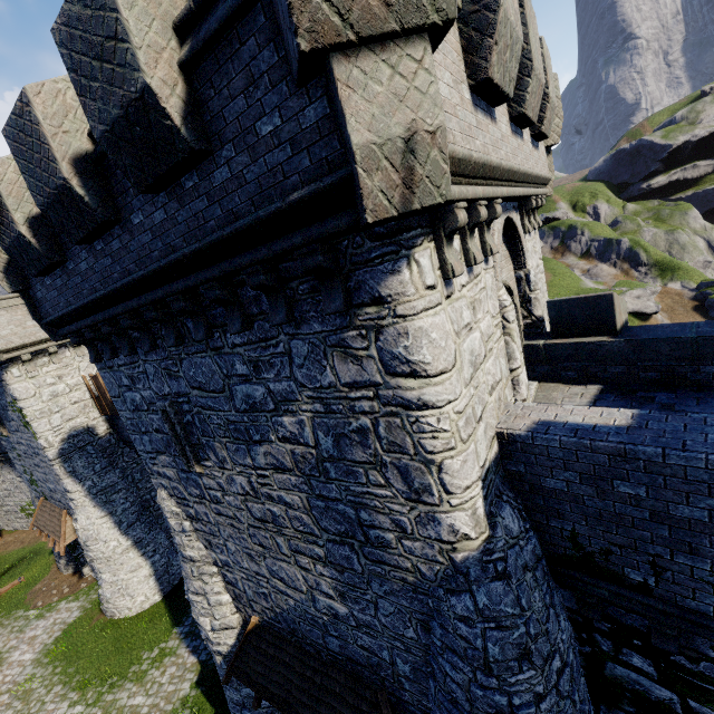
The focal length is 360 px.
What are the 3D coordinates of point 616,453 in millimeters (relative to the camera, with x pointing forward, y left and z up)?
(4656, -3383, -1259)

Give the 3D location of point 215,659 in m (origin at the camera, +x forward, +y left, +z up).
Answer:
(11.27, 4.46, -9.56)

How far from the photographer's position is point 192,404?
7516 millimetres

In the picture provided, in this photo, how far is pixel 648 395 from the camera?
7.23 meters

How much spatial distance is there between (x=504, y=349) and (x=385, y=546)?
160 inches

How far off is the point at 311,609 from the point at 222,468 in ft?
12.4

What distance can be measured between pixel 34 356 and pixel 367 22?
20.4 meters

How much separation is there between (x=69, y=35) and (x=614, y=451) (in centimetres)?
807

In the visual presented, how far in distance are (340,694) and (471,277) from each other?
9.21 meters

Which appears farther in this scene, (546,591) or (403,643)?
(403,643)

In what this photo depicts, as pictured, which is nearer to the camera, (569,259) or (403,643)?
(403,643)

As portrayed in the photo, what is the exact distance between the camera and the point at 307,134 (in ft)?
11.2

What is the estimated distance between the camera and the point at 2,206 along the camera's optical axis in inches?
256

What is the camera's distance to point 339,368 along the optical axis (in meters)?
4.93

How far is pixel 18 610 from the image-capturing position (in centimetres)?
2117

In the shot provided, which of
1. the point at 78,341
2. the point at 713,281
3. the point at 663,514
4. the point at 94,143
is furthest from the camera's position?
the point at 713,281

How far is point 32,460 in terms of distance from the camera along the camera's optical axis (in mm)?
18891

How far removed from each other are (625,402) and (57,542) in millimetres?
25521

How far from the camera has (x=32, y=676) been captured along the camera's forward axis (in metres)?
16.5

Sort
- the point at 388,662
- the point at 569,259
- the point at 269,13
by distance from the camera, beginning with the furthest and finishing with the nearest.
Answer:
1. the point at 569,259
2. the point at 388,662
3. the point at 269,13

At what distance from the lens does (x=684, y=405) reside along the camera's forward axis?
259 inches

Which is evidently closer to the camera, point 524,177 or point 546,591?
point 546,591

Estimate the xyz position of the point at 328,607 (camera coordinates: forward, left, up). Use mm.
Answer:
(7582, 604, -5319)
